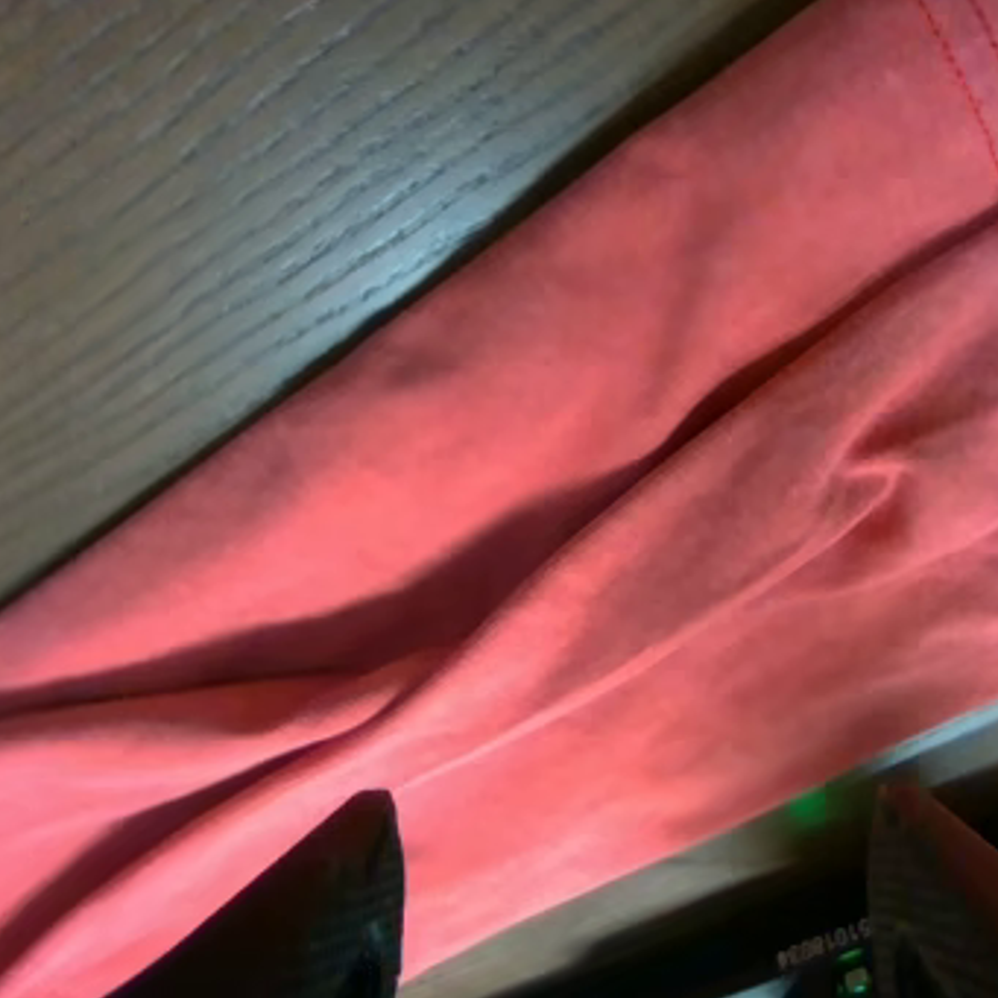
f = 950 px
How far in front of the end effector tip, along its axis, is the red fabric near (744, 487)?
10.2 cm
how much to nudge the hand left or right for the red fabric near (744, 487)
right 2.2 cm
